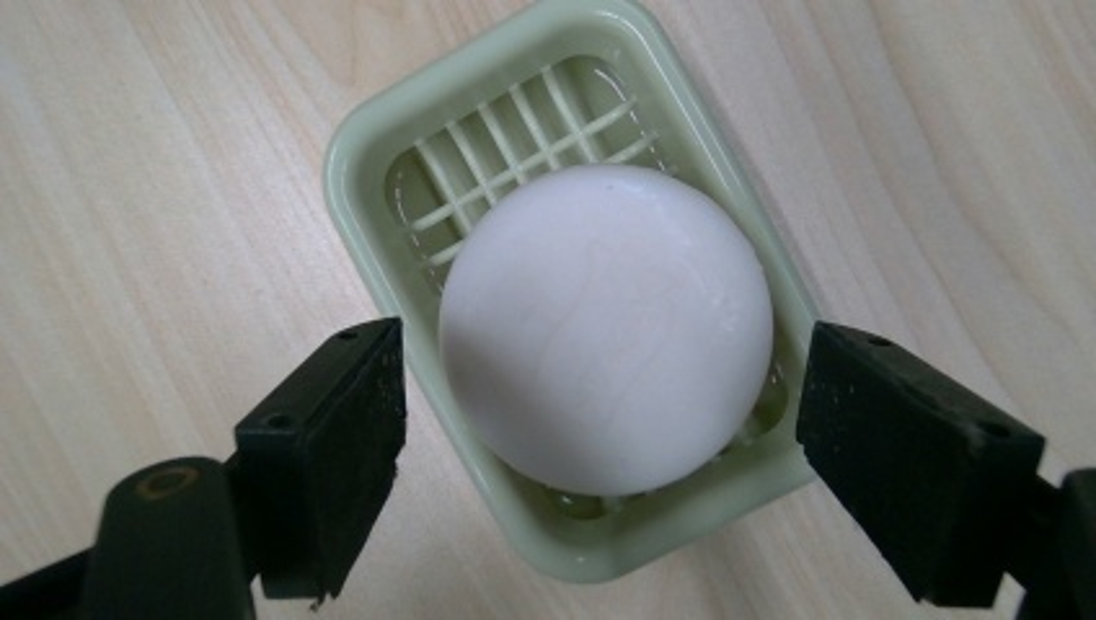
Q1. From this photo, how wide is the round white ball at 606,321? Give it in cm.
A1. 6.4

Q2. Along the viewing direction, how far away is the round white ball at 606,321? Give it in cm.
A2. 10.5

